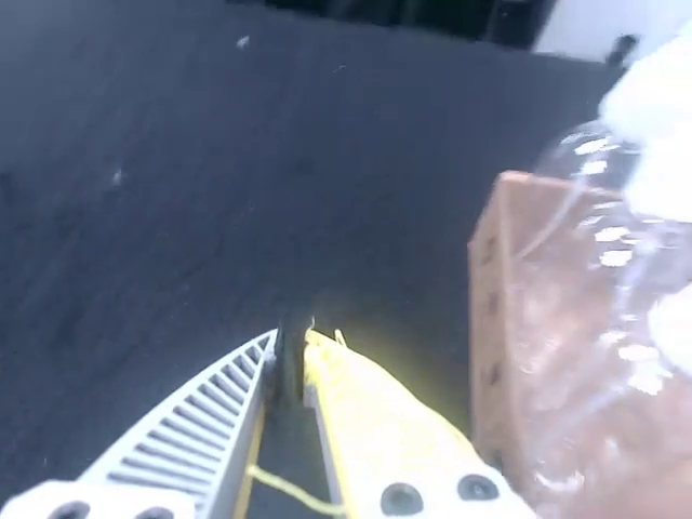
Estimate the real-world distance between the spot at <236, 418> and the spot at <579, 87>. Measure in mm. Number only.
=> 380
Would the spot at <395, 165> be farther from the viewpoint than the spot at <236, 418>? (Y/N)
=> Y
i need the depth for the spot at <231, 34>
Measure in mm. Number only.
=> 377
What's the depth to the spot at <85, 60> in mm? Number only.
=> 344
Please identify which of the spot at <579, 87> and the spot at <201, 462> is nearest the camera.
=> spot at <201, 462>
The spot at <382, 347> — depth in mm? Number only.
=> 228
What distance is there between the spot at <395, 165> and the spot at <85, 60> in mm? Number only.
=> 230
